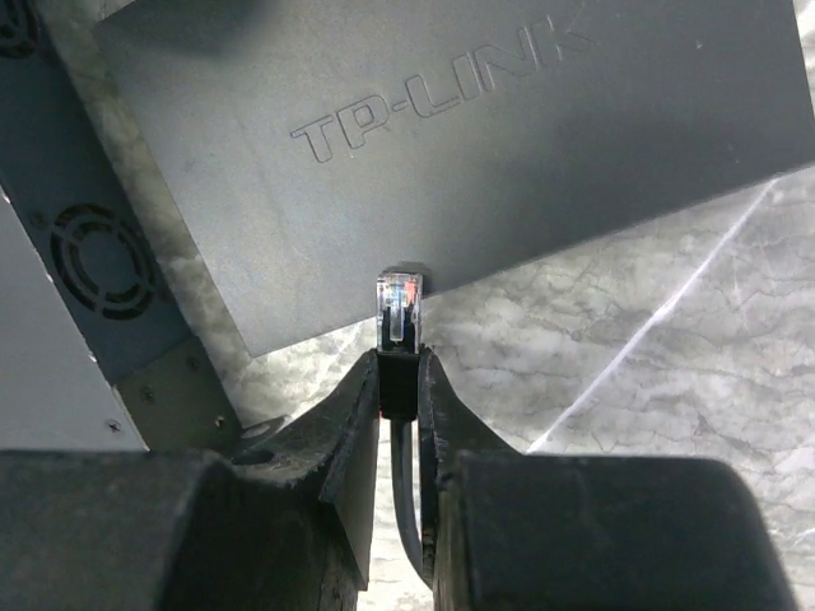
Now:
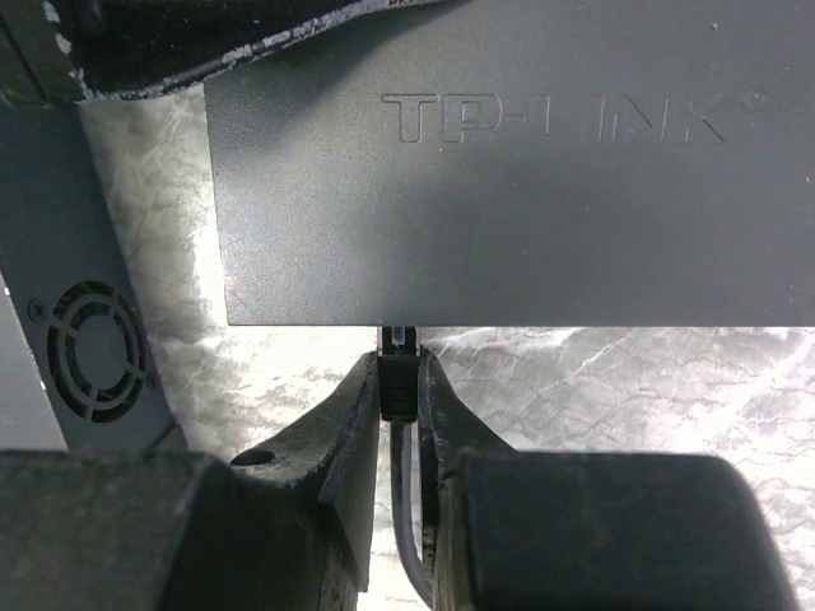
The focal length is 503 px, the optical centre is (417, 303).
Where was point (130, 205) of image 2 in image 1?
[120, 143]
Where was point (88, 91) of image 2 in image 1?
moved
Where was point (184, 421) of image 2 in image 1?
[200, 333]
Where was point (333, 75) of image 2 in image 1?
moved
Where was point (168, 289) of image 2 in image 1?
[163, 212]
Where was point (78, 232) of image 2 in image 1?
[74, 163]
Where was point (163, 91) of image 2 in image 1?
moved
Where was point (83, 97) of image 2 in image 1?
moved
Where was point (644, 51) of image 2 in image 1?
out of view
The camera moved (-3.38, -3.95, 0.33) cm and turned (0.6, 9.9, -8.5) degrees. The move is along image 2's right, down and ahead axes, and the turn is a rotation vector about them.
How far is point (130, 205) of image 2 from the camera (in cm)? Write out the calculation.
In image 1: (120, 143)
Lens distortion: small
With the camera's turn undone = (120, 143) rotated by (-0.6, -9.9, 8.5) degrees = (22, 75)
Shift in y = 75 - 205 = -130 px
Pixels from centre = 75 - 303 = -228 px
Depth = (focal length × move down - pixels from centre × move ahead) / shift = (503 × (-3.95) - (-228) × 0.33) / (-130) = (-1986.85 - (-75.24)) / (-130) = -1911.61 / (-130) = 14.7 cm
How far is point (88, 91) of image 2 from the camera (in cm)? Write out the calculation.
In image 1: it moved, so can't triangulate
Depth ≈ 6.8 cm
